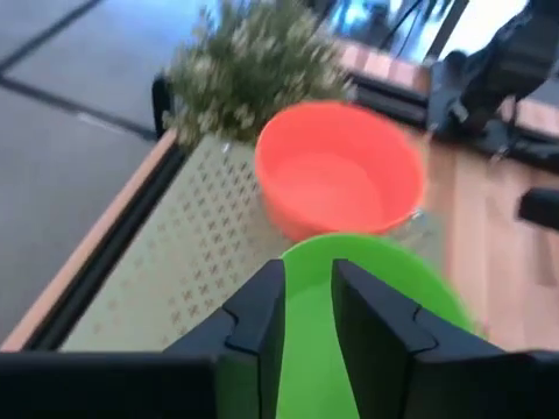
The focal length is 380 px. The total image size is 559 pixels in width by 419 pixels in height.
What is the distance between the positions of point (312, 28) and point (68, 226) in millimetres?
1117

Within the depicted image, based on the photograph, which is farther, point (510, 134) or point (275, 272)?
point (510, 134)

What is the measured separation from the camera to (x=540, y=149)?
0.563 meters

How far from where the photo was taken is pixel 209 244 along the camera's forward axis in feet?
0.876

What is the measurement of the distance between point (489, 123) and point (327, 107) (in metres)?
0.415

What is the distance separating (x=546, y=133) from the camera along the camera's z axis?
0.580 meters

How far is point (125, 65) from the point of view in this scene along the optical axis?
1.644 meters

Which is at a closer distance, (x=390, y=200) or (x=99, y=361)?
(x=99, y=361)

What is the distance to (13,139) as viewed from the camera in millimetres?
1332

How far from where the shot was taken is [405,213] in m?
0.253

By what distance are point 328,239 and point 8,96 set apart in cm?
170.4

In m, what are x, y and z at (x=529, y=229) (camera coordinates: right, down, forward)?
(0.327, 0.027, 0.493)

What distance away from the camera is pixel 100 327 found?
0.228 metres

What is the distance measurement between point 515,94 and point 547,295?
10.53 inches

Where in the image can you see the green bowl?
(410, 277)

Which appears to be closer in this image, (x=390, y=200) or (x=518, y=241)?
(x=390, y=200)

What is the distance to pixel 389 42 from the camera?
1.847 metres

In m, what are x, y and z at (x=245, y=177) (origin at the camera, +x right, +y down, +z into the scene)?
(-0.028, -0.026, 0.307)
